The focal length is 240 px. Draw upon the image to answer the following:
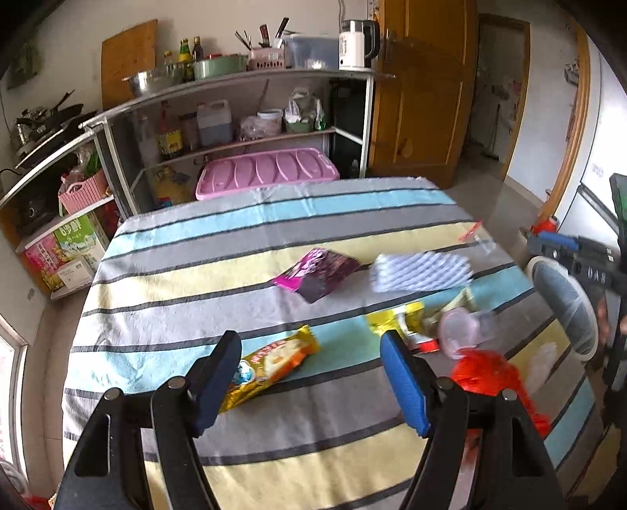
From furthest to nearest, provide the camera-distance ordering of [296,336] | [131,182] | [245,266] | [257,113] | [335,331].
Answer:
[257,113] > [131,182] > [245,266] > [335,331] > [296,336]

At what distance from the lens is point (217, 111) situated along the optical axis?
874mm

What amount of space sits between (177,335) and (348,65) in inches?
38.86

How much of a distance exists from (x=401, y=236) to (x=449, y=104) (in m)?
1.370

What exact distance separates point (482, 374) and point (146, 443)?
25.2 cm

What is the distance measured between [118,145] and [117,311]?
2.634 feet

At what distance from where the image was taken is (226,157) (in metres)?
1.026

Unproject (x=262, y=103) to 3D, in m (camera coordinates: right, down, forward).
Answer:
(-0.257, -0.786, 1.062)

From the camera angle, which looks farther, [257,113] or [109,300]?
[257,113]

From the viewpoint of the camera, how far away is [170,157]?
0.904m

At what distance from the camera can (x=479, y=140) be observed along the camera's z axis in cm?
246.5

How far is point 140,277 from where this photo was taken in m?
0.235

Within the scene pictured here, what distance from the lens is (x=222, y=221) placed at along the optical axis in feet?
1.029

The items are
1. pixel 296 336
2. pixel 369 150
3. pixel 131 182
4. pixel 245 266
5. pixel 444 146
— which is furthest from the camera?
pixel 444 146

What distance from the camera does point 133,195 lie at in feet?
2.341

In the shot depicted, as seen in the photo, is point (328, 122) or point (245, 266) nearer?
point (245, 266)

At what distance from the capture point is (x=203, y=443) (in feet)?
0.395

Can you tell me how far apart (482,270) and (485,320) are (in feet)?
0.264

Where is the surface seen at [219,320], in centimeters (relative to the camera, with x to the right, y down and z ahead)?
(-8.5, 5.8, 20.1)

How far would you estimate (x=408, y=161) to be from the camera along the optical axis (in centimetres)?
125.7

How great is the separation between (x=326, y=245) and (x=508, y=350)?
0.775 feet

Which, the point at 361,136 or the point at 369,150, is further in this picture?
the point at 369,150

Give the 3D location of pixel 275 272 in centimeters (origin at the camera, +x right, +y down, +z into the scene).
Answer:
(-3.9, 1.8, 24.6)
